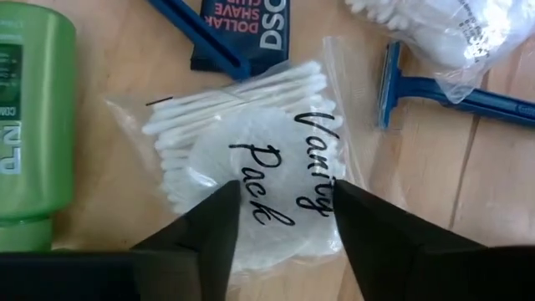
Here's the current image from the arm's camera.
Prompt: Which direction should the gripper move sideways to give the dark tube at pixel (242, 25) a wide berth? Answer in JSON.
Response: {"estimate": "right"}

Prompt: To place the dark tube at pixel (242, 25) at the blue razor at pixel (420, 87), which direction across the image would it travel, left or right? Answer in JSON.
Response: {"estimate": "right"}

